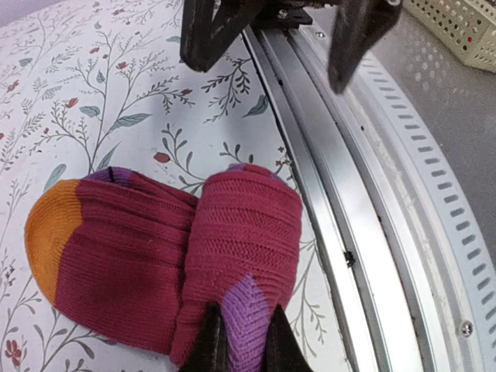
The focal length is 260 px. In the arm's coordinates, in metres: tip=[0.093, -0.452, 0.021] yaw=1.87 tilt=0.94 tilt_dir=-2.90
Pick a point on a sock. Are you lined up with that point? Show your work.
Sock: pixel (243, 249)
Where the gripper would land if lowered vertically: (243, 315)
Offset right in the image ≈ -0.002 m
Offset up in the image ≈ 0.023 m
Image right, in the arm's axes = (cos(yaw), sin(yaw)) = (cos(1.87), sin(1.87)) = (-0.295, 0.956)
Image up, in the arm's axes = (-sin(yaw), cos(yaw)) = (-0.956, -0.295)
Move = offset right · image right + offset up · image up = -0.002 · (-0.295, 0.956) + 0.023 · (-0.956, -0.295) = (-0.021, -0.009) m
Target = tip + move = (0.093, -0.452) + (-0.021, -0.009) = (0.072, -0.461) m
Length of the move = √((-0.021)² + (-0.009)²) = 0.023 m
Lined up (within 0.02 m)? 0.023 ≥ 0.02, so no
